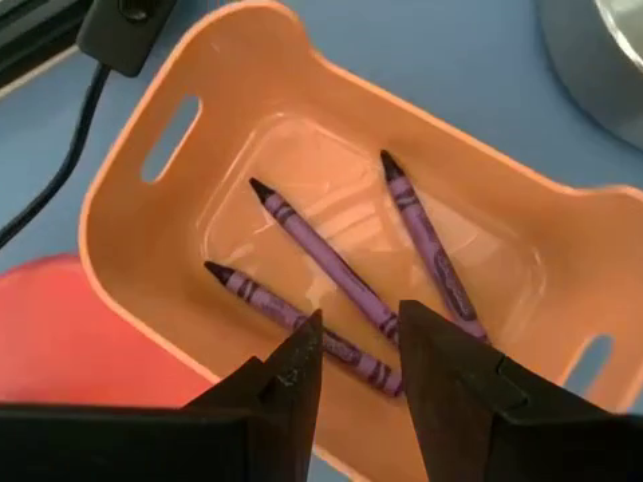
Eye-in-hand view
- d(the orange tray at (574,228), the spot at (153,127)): 13.6 cm
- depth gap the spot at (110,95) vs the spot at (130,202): 5.5 cm
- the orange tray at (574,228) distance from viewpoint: 13.8 cm
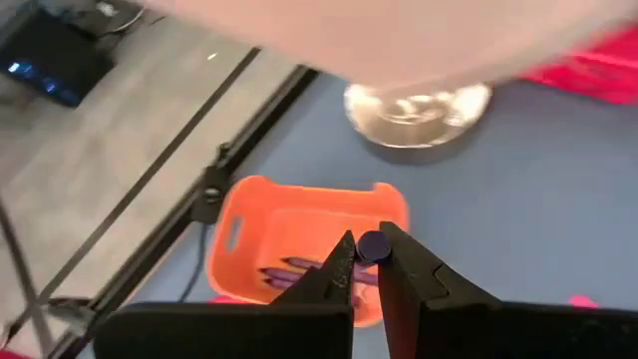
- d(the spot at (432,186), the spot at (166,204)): 145.4 cm
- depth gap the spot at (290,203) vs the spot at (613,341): 28.0 cm
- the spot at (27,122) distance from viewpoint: 232.3 cm
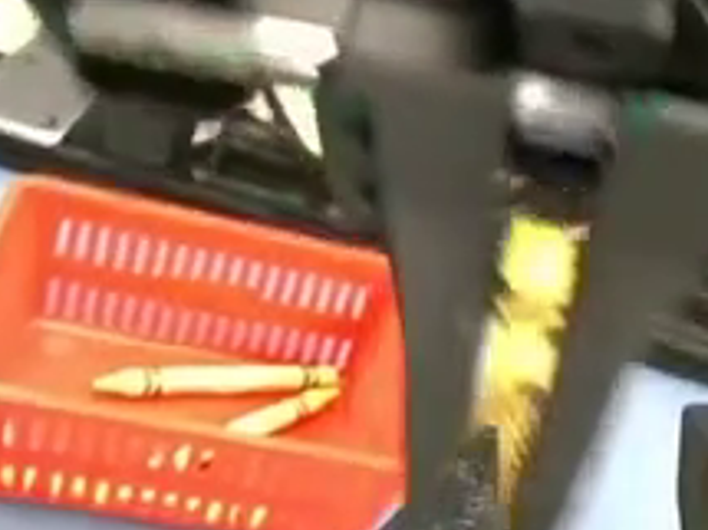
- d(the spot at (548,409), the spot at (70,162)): 37.5 cm
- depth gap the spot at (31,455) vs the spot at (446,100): 17.4 cm
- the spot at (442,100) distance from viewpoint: 15.4 cm
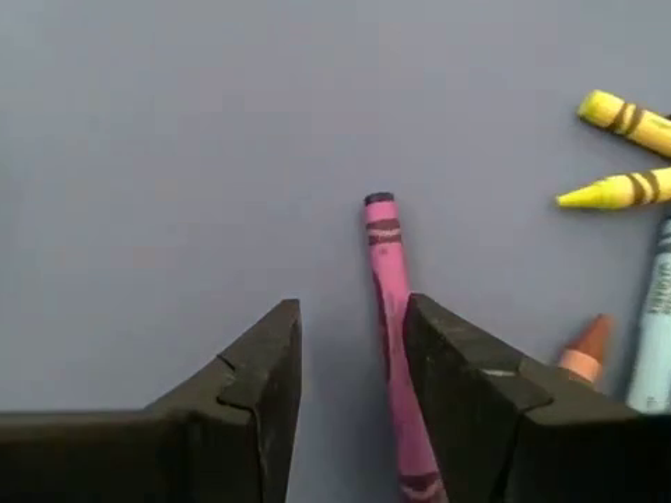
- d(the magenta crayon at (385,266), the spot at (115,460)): 8.7 cm
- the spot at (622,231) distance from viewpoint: 12.8 cm
